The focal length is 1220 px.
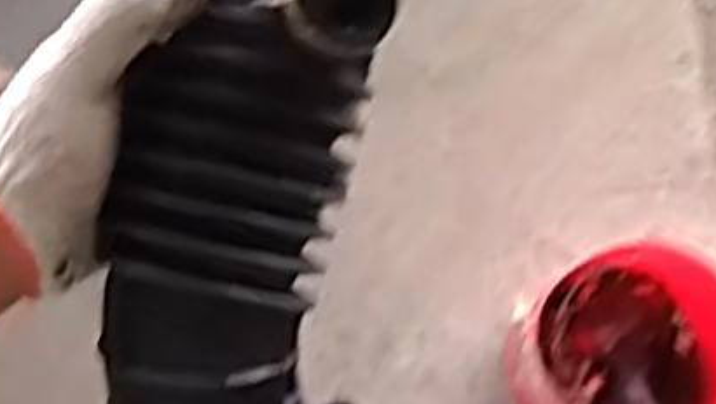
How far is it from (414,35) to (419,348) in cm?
42.0

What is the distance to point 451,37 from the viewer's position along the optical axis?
166.3cm

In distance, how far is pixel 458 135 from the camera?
64.41 inches

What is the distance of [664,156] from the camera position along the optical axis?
5.399 feet

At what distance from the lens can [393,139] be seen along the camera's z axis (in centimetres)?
163.6

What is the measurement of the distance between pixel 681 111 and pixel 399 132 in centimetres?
37.7

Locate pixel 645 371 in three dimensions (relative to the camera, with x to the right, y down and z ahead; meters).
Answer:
(0.350, 0.207, 1.541)

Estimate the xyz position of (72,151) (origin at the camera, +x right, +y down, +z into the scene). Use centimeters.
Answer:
(-10.3, -1.8, 43.1)

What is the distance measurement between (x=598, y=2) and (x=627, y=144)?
19.9cm

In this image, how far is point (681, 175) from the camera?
1.653 meters

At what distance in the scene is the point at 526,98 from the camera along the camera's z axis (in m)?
1.643

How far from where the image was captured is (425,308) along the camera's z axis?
1.586 m

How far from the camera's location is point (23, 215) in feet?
1.434

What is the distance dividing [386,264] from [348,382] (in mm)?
160

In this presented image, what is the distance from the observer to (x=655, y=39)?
1.662 metres

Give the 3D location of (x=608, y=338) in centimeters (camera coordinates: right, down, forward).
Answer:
(30.1, 16.3, 151.3)
